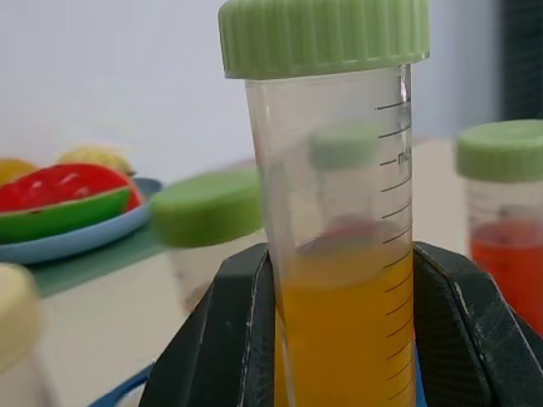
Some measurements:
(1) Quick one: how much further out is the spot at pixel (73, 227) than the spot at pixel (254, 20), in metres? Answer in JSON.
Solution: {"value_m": 0.356}
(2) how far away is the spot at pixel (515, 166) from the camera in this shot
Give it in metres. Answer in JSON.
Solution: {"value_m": 0.143}
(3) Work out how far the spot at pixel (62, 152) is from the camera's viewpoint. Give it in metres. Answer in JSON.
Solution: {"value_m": 0.582}
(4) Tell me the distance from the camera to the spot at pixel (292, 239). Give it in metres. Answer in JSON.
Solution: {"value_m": 0.082}
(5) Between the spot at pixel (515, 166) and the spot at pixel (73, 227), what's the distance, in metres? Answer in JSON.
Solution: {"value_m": 0.370}
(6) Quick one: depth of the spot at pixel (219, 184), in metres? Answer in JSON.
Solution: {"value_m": 0.145}
